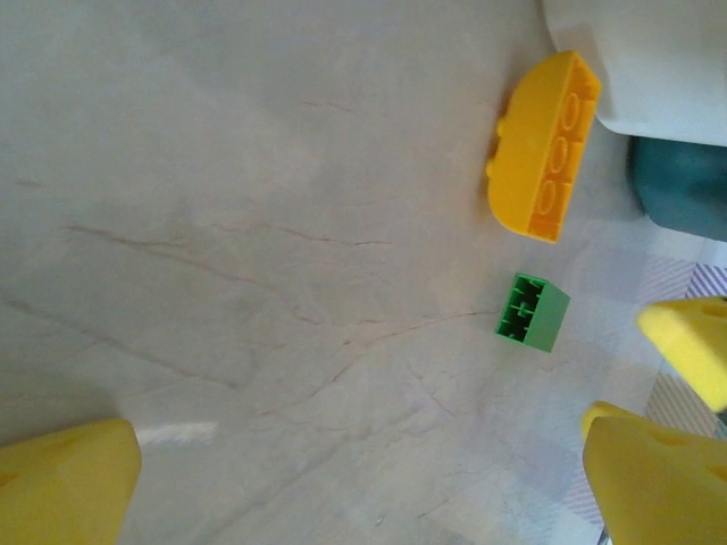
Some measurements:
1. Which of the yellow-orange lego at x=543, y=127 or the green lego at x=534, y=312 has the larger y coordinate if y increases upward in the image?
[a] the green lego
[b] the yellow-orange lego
[b]
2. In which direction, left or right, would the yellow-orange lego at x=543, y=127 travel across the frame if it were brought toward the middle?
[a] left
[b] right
[a]
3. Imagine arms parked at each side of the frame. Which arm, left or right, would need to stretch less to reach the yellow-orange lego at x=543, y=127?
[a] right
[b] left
[a]
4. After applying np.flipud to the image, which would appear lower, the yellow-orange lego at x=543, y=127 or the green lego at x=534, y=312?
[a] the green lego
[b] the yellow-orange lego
[b]
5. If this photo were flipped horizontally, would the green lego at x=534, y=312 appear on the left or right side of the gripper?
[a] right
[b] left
[b]
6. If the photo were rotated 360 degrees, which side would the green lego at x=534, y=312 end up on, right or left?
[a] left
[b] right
[b]
